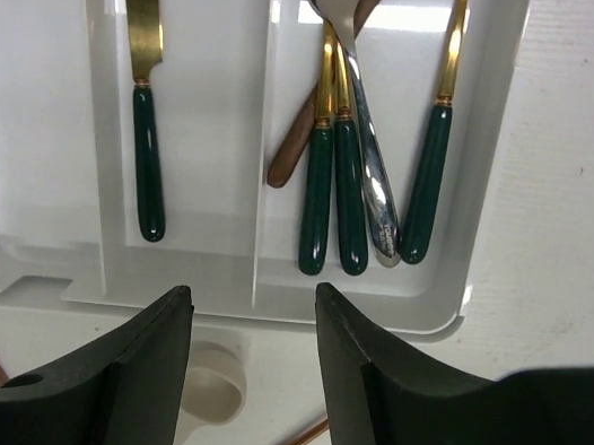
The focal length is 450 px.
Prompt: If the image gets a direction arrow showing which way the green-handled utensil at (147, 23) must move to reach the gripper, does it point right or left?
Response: Right.

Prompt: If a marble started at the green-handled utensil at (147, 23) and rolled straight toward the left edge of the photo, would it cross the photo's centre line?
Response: No.

